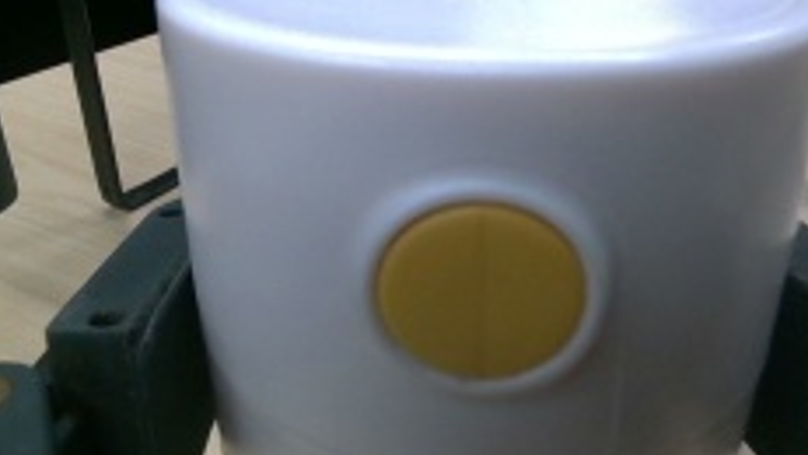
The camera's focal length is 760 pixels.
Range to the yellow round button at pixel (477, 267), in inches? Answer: roughly 2in
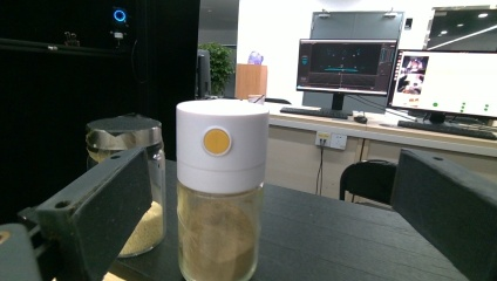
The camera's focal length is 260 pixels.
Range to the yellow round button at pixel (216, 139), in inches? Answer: roughly 6in
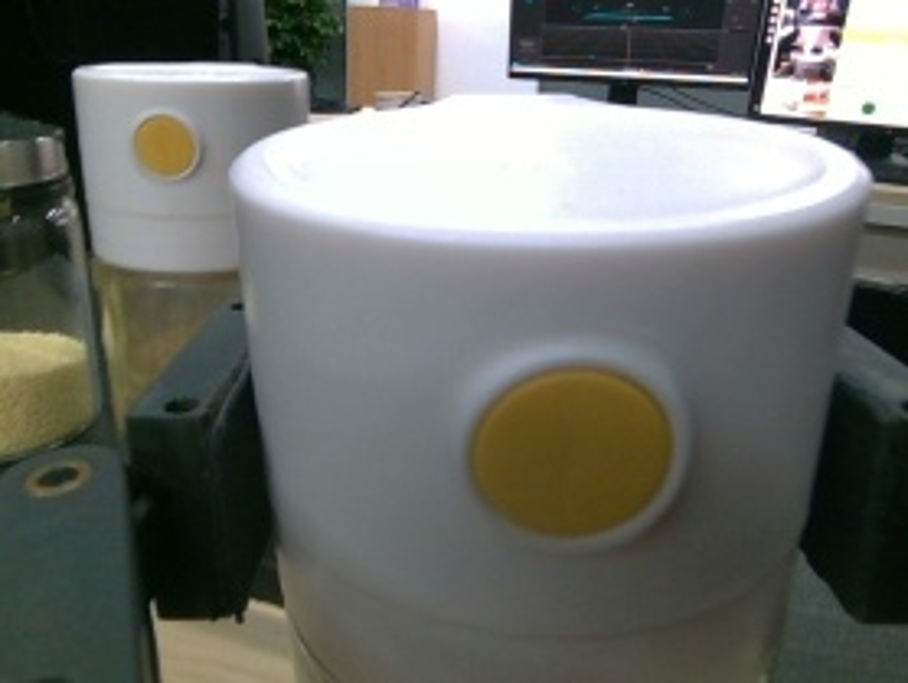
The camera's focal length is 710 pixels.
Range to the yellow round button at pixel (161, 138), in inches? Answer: roughly 7in
